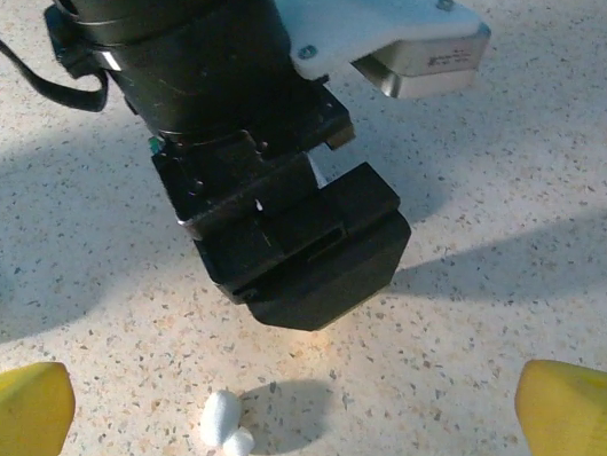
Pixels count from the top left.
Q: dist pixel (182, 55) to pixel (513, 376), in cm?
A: My estimate is 17.8 cm.
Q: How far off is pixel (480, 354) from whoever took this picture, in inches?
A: Looks like 7.8 in.
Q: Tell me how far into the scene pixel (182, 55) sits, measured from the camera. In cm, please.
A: The depth is 11.5 cm.
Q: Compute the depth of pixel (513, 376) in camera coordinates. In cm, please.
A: About 19.1 cm.
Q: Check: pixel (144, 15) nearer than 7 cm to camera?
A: no
